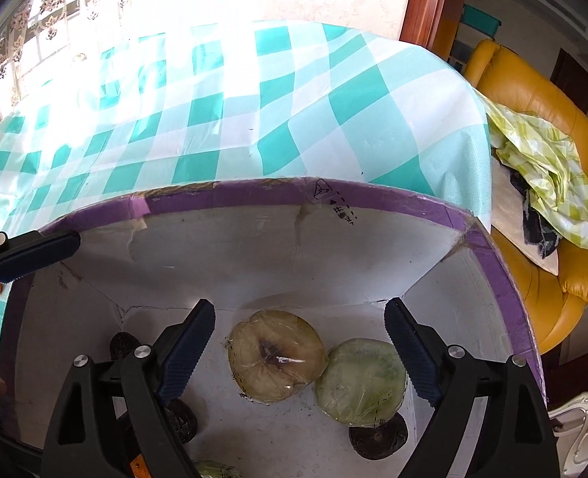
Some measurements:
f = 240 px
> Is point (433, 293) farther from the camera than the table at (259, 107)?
nope
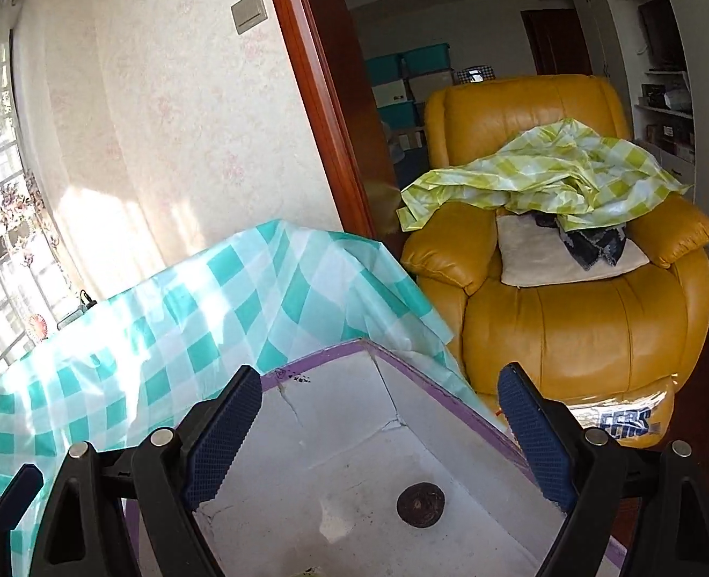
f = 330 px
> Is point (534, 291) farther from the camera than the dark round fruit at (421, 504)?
yep
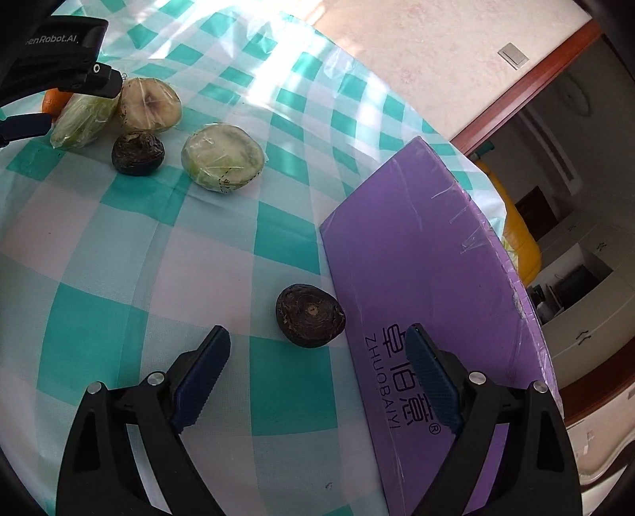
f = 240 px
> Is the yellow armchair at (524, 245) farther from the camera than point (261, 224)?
yep
